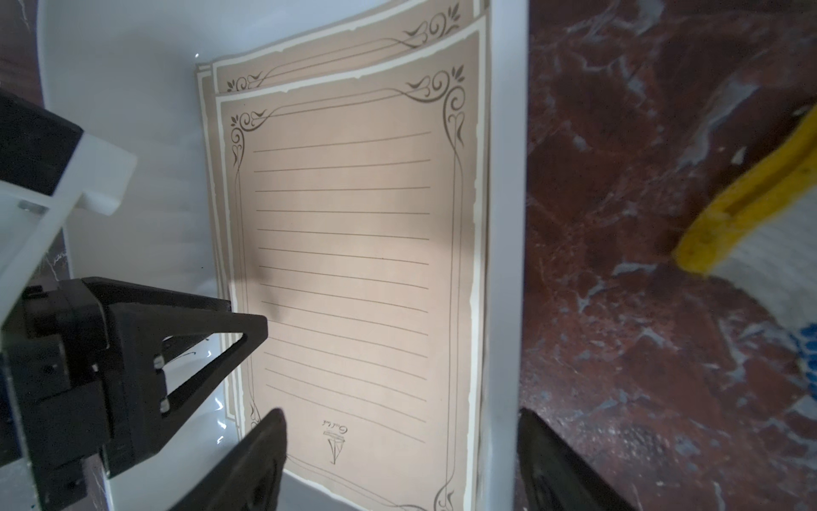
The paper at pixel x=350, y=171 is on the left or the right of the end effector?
left
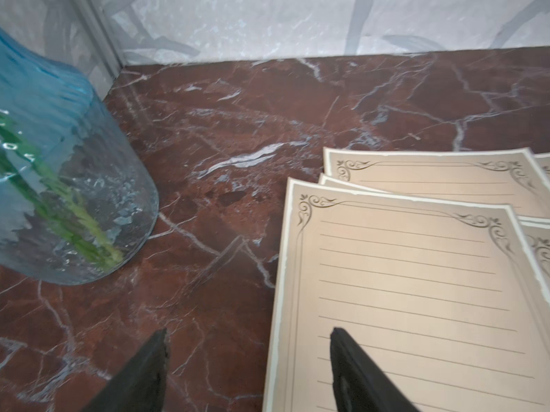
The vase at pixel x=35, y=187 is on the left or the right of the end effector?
left
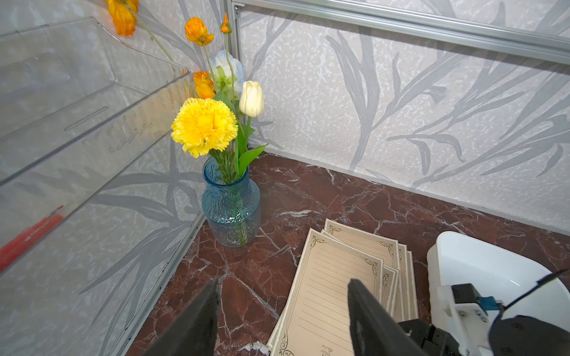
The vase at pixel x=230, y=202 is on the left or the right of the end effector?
left
